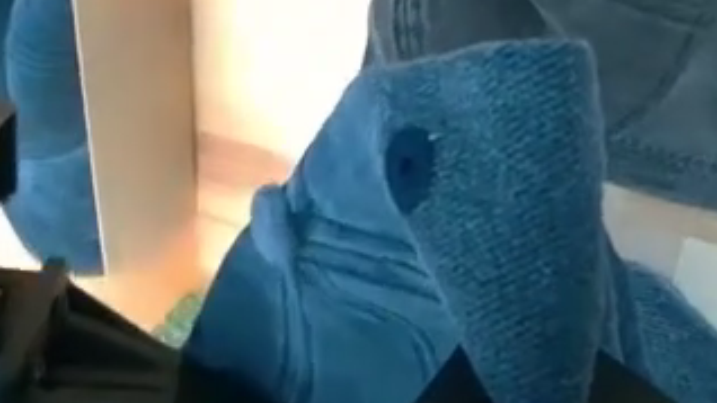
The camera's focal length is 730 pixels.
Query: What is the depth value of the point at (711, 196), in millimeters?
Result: 234 mm
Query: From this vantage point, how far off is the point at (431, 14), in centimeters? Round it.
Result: 24 cm
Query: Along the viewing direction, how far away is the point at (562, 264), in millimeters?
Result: 75 mm
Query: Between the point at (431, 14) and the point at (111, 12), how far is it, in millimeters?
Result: 141 mm
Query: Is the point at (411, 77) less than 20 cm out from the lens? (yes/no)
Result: Yes
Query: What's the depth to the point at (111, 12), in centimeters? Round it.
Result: 31 cm
